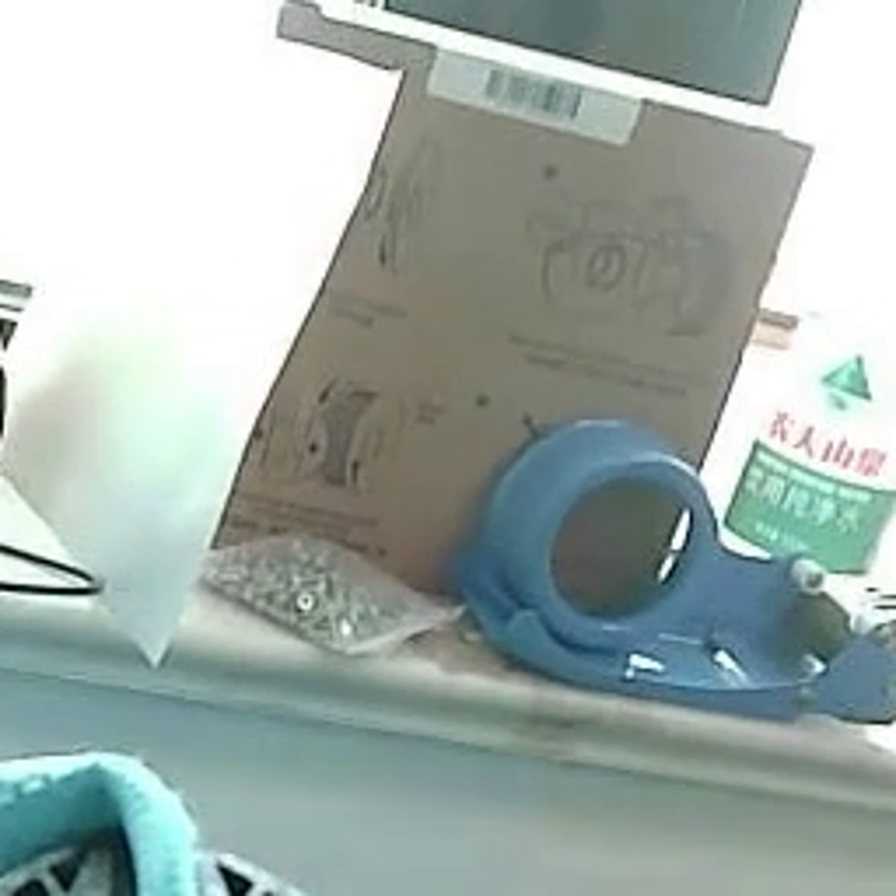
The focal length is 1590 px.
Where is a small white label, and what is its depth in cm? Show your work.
Location: (547, 103)
Endpoints: (433, 73), (634, 123)
Size in the image = sqrt((634 - 433)**2 + (123 - 73)**2) = 207 px
Actual size ~ 7.8 cm
Depth = focal length * actual size / size in the image = 1590 * 7.8 / 207 = 59.9 cm
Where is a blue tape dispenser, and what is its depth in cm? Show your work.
Location: (743, 631)
Endpoints: (500, 480), (794, 717)
Size in the image = sqrt((794 - 500)**2 + (717 - 480)**2) = 378 px
Actual size ~ 14.2 cm
Depth = focal length * actual size / size in the image = 1590 * 14.2 / 378 = 59.7 cm
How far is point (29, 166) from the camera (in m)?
0.988
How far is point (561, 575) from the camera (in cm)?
63.2
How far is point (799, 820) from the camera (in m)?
0.604
